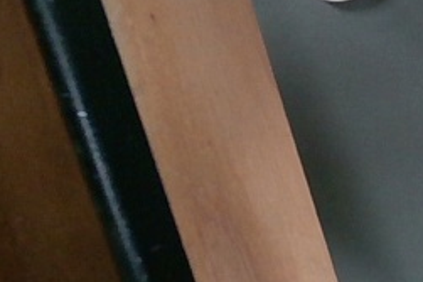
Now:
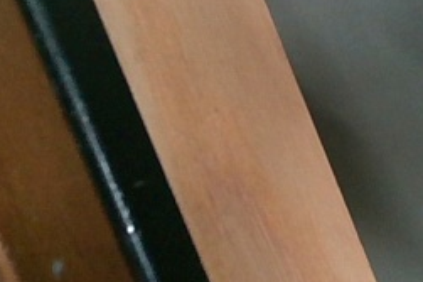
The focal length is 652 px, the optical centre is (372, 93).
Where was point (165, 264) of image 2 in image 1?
moved
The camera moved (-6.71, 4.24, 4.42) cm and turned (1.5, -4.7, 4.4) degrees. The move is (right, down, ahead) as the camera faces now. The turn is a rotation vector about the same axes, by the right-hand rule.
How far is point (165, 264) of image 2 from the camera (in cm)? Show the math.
In image 1: it moved, so can't triangulate
Estimated depth: about 13.4 cm
